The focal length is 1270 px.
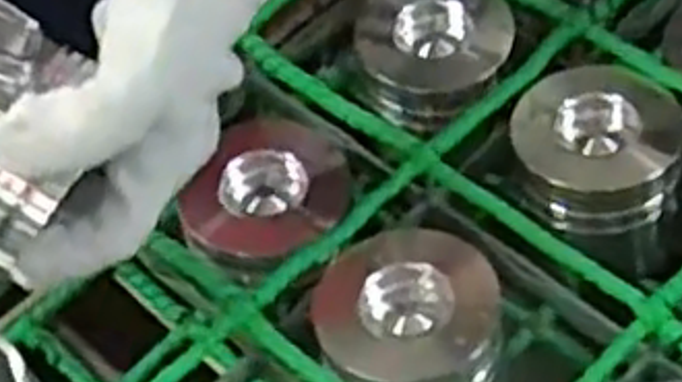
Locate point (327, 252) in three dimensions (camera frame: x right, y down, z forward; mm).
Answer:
(-7, 32, 663)

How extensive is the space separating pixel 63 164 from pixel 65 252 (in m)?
0.07

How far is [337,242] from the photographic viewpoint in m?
0.67

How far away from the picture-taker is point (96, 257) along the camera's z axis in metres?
0.56

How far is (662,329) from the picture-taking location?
0.59 m

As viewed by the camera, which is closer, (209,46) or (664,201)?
(209,46)

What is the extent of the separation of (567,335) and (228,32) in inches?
11.32

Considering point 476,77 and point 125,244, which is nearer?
point 125,244

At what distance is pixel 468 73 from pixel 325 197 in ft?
0.41

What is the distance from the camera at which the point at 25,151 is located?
0.49 meters

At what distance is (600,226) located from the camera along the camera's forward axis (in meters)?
0.70

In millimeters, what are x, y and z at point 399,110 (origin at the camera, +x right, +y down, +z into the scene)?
(36, -48, 763)

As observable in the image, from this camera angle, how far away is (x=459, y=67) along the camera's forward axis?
0.75 meters

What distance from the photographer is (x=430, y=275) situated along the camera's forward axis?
636 mm

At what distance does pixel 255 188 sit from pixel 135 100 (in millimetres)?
211

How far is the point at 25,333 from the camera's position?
2.471 ft

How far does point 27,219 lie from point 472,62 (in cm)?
32.3

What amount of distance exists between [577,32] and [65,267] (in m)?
0.33

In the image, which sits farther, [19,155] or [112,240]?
[112,240]

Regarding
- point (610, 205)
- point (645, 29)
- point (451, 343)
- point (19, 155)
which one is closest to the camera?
point (19, 155)

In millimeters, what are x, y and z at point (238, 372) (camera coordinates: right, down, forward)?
(-53, 96, 668)

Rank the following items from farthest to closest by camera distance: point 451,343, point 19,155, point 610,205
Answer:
point 610,205, point 451,343, point 19,155

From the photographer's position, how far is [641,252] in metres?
0.72
